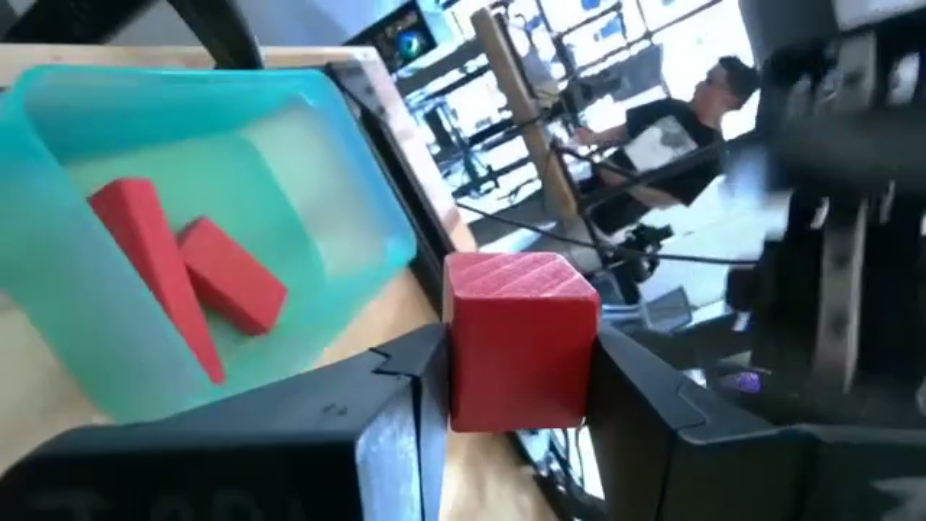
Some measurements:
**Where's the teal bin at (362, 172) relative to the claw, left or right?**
left

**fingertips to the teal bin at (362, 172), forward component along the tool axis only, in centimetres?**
21.0 centimetres

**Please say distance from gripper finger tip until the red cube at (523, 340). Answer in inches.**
0.7 inches

